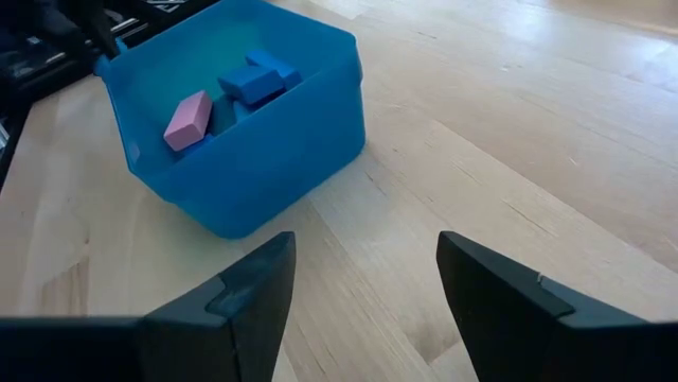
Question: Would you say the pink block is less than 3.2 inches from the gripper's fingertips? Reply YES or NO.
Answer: NO

